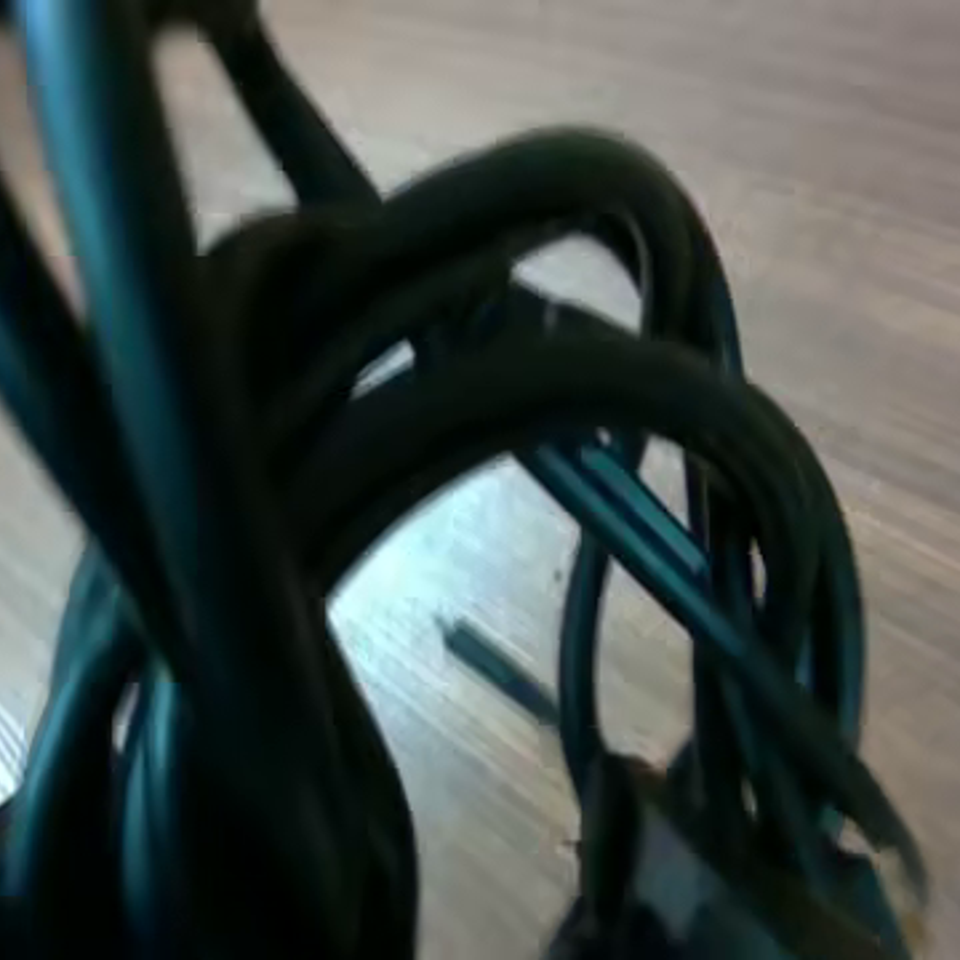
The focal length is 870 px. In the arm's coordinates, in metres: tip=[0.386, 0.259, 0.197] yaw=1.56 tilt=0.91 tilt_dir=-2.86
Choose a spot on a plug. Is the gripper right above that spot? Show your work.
Plug: pixel (716, 868)
Spot straight below the gripper: (357, 795)
Gap right in the picture ≈ 0.036 m
Gap up in the picture ≈ -0.008 m
Picture right, in the arm's axes = (cos(yaw), sin(yaw)) = (cos(1.56), sin(1.56)) = (0.011, 1.000)
Picture up, in the arm's axes = (-sin(yaw), cos(yaw)) = (-1.000, 0.011)
Move = gap right × picture right + gap up × picture up = 0.036 × (0.011, 1.000) + (-0.008) × (-1.000, 0.011) = (0.008, 0.036) m
New position = tip + move = (0.386, 0.259) + (0.008, 0.036) = (0.394, 0.295) m
Length of the move = √(0.008² + 0.036²) = 0.037 m
Lined up (within 0.02 m)? 0.037 ≥ 0.02, so no
